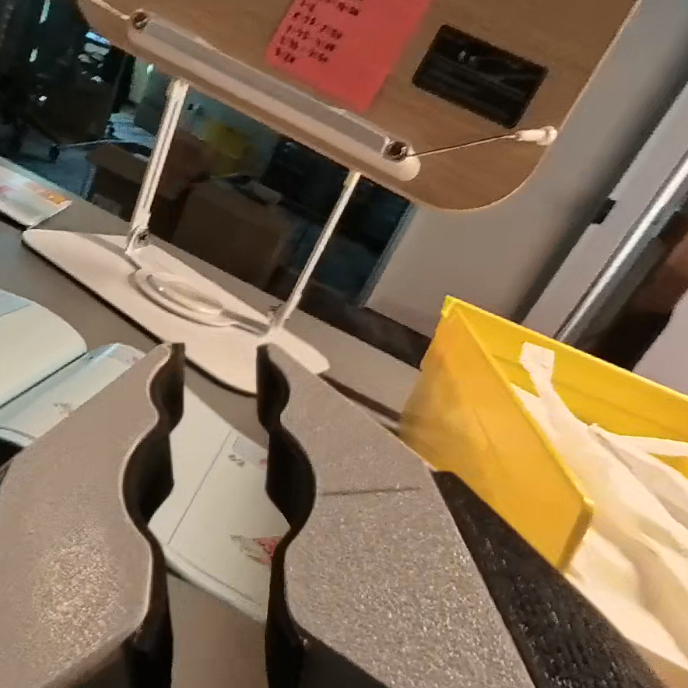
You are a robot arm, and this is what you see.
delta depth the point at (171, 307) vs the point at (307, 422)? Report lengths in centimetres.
33.9 centimeters.

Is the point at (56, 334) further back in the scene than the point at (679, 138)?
Nope.

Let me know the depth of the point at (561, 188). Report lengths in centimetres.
412.8 centimeters.

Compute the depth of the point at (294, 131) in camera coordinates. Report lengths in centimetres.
42.7 centimeters.

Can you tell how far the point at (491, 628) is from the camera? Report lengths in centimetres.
7.3 centimeters.

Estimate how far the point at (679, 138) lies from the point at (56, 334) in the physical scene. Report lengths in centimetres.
431.7 centimeters.

